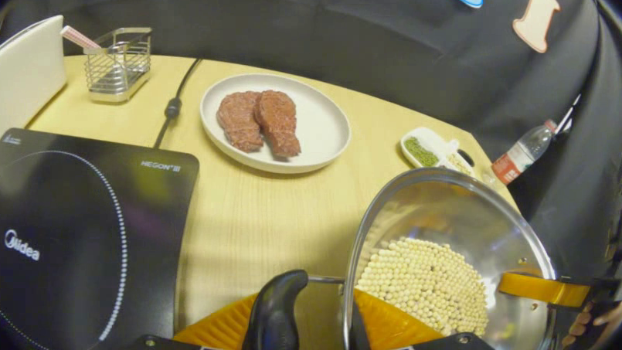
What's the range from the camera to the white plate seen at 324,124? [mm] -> Close to 386 millimeters.
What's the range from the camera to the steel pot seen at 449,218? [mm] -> Close to 237 millimeters.
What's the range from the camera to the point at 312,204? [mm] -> Close to 288 millimeters.
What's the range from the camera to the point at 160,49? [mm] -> Close to 396 millimeters.
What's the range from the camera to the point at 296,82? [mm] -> Close to 402 millimeters.
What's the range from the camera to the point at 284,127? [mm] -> Close to 327 millimeters.
